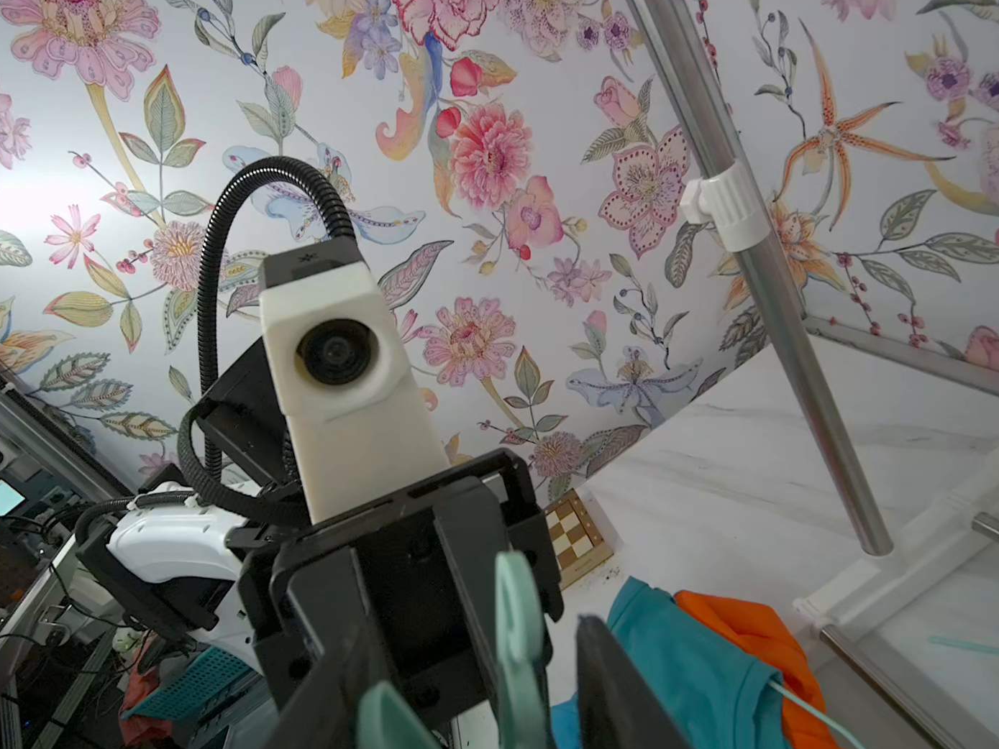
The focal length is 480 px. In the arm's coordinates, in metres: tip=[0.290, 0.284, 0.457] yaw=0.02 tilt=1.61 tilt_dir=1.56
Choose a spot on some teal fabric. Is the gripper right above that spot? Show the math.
Teal fabric: at (709, 681)
Spot straight below the gripper: below the picture
Offset right in the picture ≈ 0.010 m
Offset up in the picture ≈ 0.176 m
Picture right, in the arm's axes = (cos(yaw), sin(yaw)) = (cos(0.02), sin(0.02)) = (1.000, 0.020)
Picture up, in the arm's axes = (-sin(yaw), cos(yaw)) = (-0.020, 1.000)
Move = offset right × picture right + offset up × picture up = 0.010 × (1.000, 0.020) + 0.176 × (-0.020, 1.000) = (0.006, 0.176) m
Goal = tip + move = (0.290, 0.284) + (0.006, 0.176) = (0.296, 0.460) m
Length of the move = √(0.006² + 0.176²) = 0.176 m
Lined up (within 0.02 m)? 0.176 ≥ 0.02, so no
